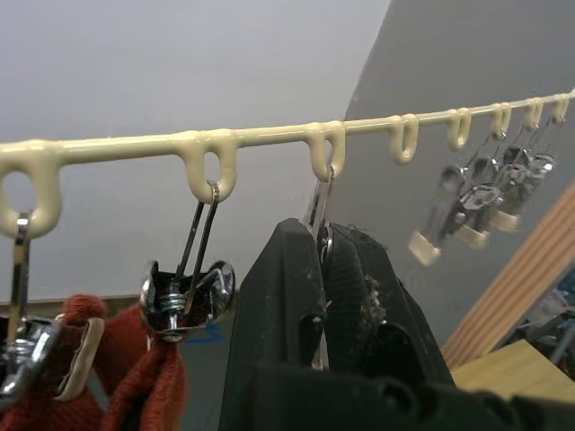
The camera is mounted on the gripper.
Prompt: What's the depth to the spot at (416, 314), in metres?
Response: 0.070 metres

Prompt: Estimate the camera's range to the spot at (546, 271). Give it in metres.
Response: 0.403 metres

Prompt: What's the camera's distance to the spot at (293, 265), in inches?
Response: 2.9 inches

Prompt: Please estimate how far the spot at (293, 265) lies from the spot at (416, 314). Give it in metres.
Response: 0.026 metres

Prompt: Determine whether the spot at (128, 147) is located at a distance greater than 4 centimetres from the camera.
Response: yep

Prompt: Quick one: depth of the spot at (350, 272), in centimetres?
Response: 7.5 centimetres

